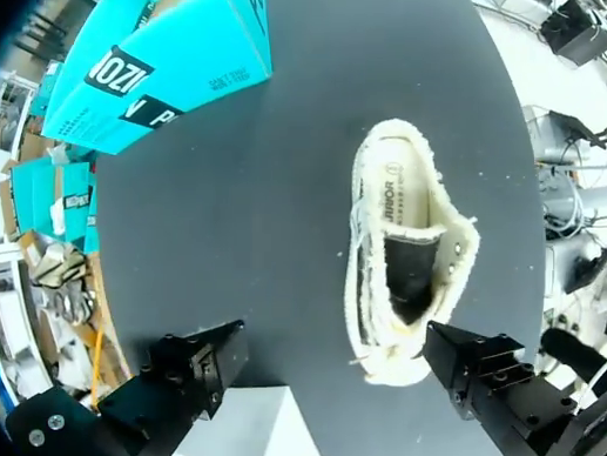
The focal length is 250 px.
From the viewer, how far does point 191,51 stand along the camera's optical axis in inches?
6.98

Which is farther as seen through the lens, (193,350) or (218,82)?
(218,82)

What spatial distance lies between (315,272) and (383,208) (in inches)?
3.89

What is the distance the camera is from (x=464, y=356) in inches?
2.55

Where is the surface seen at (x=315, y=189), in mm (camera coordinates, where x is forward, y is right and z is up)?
(264, 12, 41)

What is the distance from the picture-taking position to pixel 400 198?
22.9cm

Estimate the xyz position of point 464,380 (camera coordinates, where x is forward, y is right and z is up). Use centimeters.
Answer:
(6.1, 5.4, -5.3)

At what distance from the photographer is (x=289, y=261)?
0.885ft

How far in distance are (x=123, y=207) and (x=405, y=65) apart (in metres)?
0.437

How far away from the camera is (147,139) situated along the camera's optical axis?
0.971 ft

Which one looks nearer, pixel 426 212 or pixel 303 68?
pixel 426 212

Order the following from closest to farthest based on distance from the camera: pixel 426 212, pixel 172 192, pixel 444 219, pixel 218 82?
pixel 444 219 < pixel 426 212 < pixel 218 82 < pixel 172 192

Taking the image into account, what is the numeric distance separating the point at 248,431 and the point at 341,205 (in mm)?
263

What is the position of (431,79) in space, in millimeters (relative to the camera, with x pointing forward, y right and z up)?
(243, 154, 192)

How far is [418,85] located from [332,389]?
396 millimetres

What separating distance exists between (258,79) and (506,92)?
345mm

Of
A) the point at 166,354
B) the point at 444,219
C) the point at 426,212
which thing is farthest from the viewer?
the point at 426,212

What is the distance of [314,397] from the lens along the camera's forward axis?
268 millimetres

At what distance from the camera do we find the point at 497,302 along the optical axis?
23.5 cm

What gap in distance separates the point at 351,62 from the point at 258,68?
11.3 cm

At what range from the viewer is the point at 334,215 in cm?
26.2

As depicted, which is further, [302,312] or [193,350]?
[302,312]

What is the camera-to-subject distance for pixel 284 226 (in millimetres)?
270
